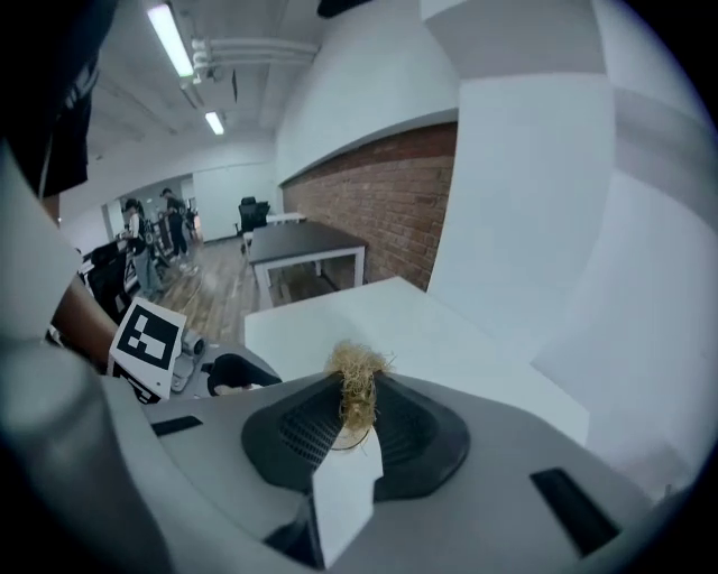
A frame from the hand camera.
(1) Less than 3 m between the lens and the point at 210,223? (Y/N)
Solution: N.
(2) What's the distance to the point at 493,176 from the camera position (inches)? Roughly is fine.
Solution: 13
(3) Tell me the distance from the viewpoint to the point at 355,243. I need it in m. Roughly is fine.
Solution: 1.17
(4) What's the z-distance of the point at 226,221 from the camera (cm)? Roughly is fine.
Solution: 396
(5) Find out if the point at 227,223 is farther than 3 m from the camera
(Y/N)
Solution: Y.
